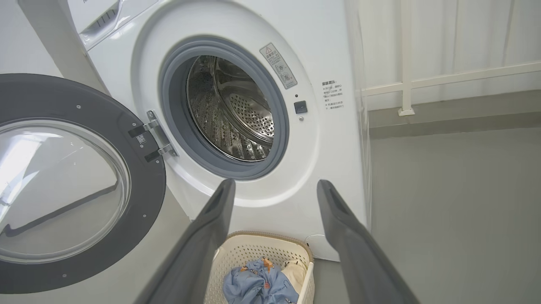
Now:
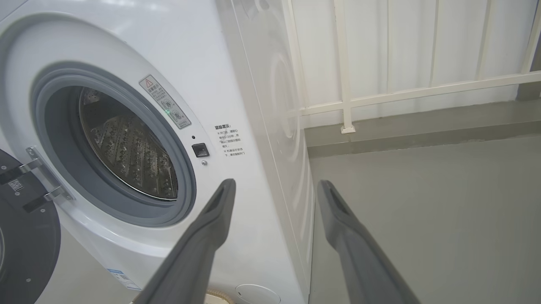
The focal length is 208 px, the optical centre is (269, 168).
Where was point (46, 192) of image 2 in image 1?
[159, 148]
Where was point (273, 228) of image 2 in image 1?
[355, 178]
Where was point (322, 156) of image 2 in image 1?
[378, 138]
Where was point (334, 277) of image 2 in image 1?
[395, 243]
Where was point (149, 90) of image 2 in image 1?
[267, 56]
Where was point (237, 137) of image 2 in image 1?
[340, 91]
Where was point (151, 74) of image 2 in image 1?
[272, 43]
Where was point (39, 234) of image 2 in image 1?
[153, 180]
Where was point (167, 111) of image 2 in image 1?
[278, 74]
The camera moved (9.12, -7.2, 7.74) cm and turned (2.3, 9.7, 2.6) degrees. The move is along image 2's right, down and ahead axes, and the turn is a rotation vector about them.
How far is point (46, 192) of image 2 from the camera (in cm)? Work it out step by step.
Same point in image 1: (159, 148)
Lens distortion: too large to triangulate
Depth by eye ~ 44.0 cm
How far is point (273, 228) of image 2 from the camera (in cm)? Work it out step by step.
Same point in image 1: (355, 178)
Lens distortion: small
With the camera's turn undone = (355, 178) rotated by (-2.3, -9.7, -2.6) degrees = (317, 183)
Parallax in y = 183 - 228 = -45 px
Pixels from centre = 183 - 168 = 15 px
Depth = (focal length * move down - pixels from centre * move ahead) / parallax = (208 * (-7.2) - 15 * 7.74) / (-45) = (-1497.6 - 116.1) / (-45) = -1613.7 / (-45) = 35.9 cm
